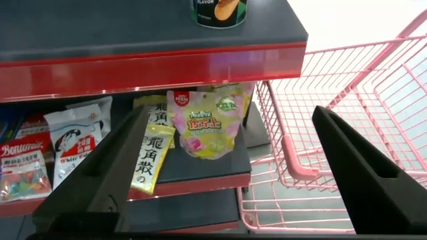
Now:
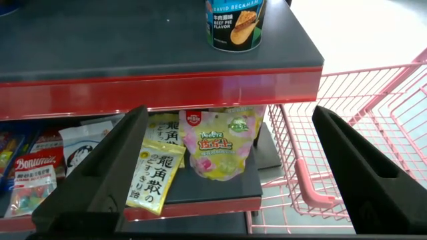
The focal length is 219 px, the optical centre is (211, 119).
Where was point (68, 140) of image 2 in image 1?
[54, 124]
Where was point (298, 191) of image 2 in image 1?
[285, 166]
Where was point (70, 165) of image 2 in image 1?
[58, 149]
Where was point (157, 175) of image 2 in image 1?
[147, 156]
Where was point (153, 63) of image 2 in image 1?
[137, 40]
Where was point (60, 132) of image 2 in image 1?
[45, 117]
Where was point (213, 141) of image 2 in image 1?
[202, 121]
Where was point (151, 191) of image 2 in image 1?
[143, 171]
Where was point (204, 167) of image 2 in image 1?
[194, 146]
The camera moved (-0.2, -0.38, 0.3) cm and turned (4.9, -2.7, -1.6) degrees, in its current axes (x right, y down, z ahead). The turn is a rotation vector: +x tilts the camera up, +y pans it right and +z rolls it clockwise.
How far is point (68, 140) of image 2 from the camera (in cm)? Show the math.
In image 1: (54, 124)
Lens distortion: small
Corrected for the turn = (54, 124) rotated by (-4.9, 2.7, 1.6) degrees = (68, 138)
Shift in y = 138 - 140 = -2 px, too small to triangulate
Depth ≈ 58.5 cm
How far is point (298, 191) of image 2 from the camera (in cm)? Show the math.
In image 1: (285, 166)
Lens distortion: small
Corrected for the turn = (285, 166) rotated by (-4.9, 2.7, 1.6) degrees = (297, 189)
Shift in y = 189 - 191 = -2 px, too small to triangulate
Depth ≈ 49.9 cm
